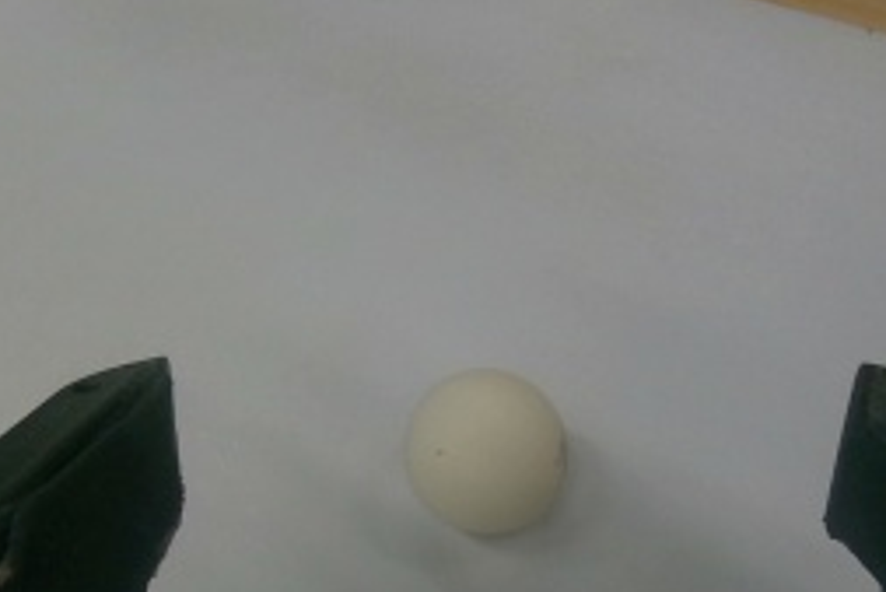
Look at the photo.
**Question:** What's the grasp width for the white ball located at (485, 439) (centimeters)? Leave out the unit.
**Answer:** 3.7

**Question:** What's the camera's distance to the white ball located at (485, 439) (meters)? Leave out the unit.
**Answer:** 0.175

